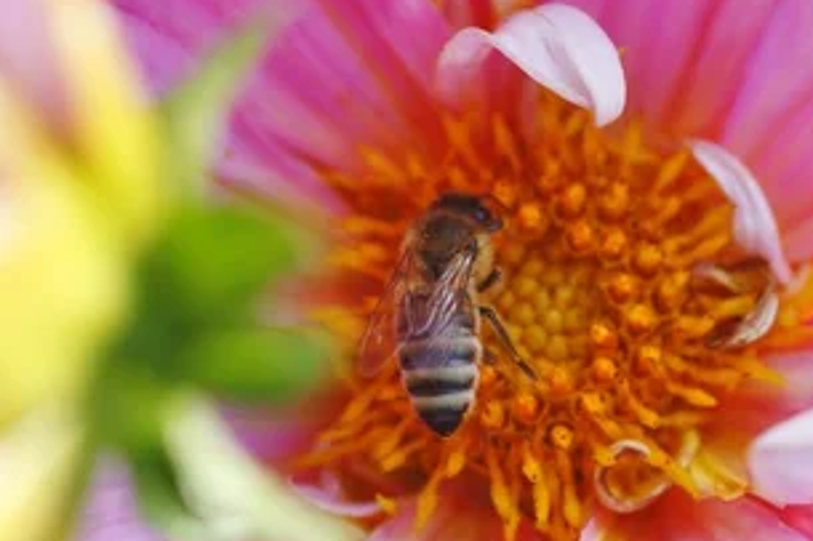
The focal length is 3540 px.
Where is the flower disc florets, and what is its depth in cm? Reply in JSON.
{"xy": [571, 315], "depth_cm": 20.1}
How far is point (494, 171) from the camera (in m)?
0.20
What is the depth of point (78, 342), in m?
0.14
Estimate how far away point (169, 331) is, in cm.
13.9
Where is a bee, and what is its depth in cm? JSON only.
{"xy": [441, 310], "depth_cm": 18.3}
